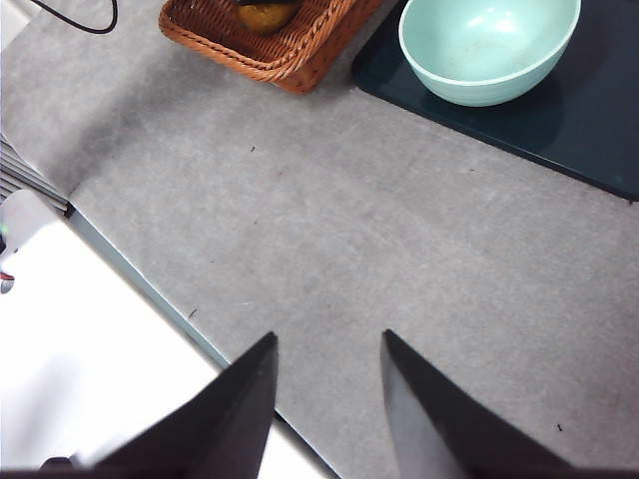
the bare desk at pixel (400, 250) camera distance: 33.4 cm
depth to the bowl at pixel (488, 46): 37.3 cm
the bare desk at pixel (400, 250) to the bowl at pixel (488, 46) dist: 18.9 cm
